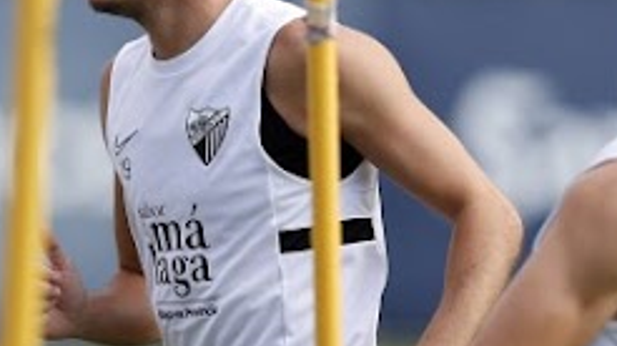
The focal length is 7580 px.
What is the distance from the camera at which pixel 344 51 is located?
44.4 ft

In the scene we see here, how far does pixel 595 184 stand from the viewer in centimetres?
1175

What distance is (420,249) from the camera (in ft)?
188

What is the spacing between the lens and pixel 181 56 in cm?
1419

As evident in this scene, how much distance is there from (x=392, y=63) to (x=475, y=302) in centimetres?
52

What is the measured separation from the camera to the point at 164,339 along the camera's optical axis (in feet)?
46.7

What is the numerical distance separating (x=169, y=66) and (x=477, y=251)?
101 centimetres

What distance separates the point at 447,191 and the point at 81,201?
4273 centimetres

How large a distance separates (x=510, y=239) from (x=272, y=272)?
482mm

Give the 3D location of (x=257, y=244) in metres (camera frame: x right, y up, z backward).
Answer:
(-0.09, -0.13, -13.77)

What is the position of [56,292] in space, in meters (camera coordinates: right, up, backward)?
(-0.51, -0.24, -15.25)

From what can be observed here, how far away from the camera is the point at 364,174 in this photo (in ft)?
45.4

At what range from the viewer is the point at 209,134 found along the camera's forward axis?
13948mm

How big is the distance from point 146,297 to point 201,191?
1567 mm

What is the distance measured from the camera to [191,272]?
13.9 m

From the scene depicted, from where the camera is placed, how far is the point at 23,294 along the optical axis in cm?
970

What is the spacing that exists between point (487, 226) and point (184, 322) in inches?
27.4

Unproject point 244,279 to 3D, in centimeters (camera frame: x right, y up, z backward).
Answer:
(-12, -19, -1382)
